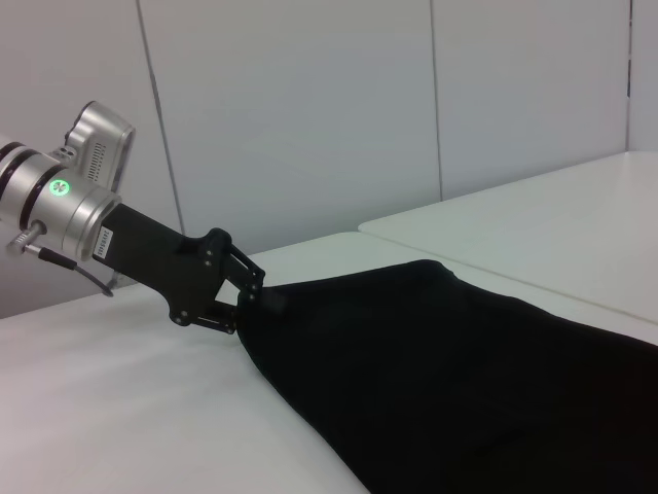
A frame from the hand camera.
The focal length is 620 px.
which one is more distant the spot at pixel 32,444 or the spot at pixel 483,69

the spot at pixel 483,69

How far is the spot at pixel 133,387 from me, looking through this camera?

0.474 m

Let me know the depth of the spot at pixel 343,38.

0.838 m

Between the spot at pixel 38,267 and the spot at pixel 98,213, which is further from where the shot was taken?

the spot at pixel 38,267

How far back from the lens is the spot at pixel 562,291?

0.552 m

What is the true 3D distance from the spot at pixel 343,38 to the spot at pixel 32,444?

0.626 m

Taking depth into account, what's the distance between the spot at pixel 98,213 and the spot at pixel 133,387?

0.135 m

